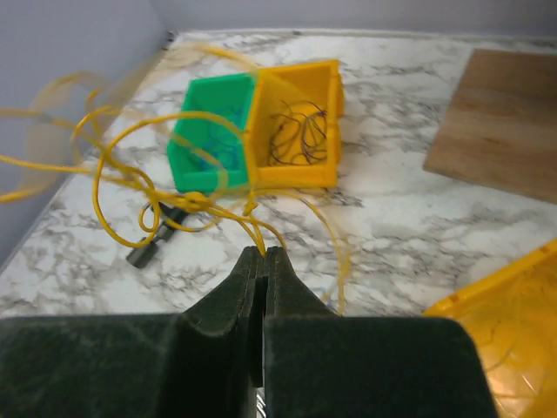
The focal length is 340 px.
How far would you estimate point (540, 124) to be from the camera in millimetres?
417

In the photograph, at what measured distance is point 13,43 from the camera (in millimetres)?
579

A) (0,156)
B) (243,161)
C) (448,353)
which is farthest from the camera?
(0,156)

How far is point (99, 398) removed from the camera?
0.029 m

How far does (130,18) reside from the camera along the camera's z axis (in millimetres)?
751

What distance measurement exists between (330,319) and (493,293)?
348mm

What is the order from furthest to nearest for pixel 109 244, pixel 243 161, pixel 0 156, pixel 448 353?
pixel 0 156, pixel 109 244, pixel 243 161, pixel 448 353

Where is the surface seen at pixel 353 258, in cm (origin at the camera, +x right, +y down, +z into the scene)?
(8.9, 5.8, 41.9)

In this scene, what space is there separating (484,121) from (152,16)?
0.752 m

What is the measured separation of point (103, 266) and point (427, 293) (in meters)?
0.465

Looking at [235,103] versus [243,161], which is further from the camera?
[235,103]

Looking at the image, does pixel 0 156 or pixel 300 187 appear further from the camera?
pixel 0 156

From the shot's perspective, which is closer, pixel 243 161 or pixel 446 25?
pixel 243 161

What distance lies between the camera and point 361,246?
42.4cm

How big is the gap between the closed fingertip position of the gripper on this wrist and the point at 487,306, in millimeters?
307

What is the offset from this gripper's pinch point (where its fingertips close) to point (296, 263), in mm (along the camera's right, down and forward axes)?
(26, 47, 289)

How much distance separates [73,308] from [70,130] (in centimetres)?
38.3

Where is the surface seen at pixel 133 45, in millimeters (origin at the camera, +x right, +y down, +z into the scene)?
(-336, -376, 772)

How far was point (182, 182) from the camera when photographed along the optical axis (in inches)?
19.95

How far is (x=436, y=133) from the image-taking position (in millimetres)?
454

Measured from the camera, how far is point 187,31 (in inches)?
31.22

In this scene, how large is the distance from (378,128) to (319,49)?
227 mm

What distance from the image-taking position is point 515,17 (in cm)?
49.8

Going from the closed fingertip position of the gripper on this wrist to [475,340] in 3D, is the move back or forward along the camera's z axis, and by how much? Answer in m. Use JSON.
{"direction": "forward", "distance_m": 0.189}

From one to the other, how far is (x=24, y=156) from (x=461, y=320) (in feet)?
2.477

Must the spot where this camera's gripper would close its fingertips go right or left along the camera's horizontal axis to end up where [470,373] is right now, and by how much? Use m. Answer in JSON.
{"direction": "right", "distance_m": 0.023}

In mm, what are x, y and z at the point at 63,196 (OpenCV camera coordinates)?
(-410, -27, 637)
